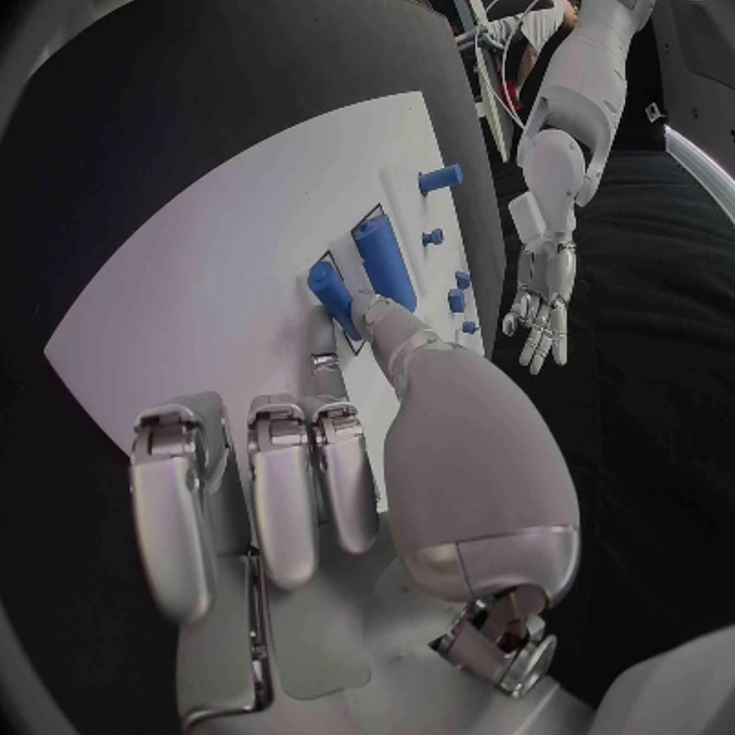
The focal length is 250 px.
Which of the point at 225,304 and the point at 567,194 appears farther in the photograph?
the point at 567,194

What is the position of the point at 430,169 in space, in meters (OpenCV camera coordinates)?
(0.070, -0.184, 0.243)

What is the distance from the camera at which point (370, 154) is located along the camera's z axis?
0.558ft

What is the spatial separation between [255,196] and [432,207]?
0.659 feet

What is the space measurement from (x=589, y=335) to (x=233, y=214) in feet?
3.373

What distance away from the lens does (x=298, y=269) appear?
13.3cm

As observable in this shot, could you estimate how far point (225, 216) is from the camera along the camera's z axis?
10.1 cm

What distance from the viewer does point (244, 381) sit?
11.4cm

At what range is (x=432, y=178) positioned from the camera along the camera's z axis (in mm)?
206

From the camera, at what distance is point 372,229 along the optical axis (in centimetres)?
14.3

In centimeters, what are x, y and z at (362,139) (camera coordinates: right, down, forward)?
(-0.6, -14.4, 16.3)

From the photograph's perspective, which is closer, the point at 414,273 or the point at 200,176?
the point at 200,176

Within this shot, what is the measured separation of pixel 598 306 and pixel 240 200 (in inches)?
44.17

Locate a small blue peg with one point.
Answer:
[331, 286]

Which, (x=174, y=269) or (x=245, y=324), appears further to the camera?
(x=245, y=324)

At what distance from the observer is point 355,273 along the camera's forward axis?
16.5cm

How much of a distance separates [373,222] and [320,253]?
38 millimetres

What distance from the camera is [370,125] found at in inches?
6.63
